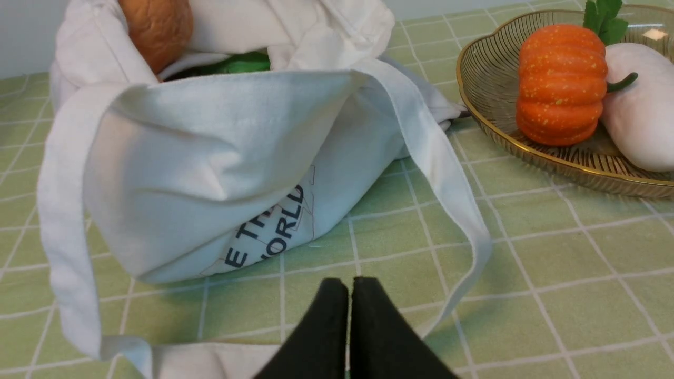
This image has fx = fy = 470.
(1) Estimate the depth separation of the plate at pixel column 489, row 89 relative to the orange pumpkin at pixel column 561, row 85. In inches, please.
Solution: Roughly 4.0 in farther from the camera.
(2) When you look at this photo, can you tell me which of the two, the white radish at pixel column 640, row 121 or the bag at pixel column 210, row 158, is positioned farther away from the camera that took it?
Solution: That's the white radish.
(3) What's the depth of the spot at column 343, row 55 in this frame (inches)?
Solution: Maybe 12.7 in.
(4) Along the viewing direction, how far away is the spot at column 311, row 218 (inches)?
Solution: Estimated at 12.2 in.
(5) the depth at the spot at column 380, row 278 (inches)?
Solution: It's roughly 11.3 in from the lens.
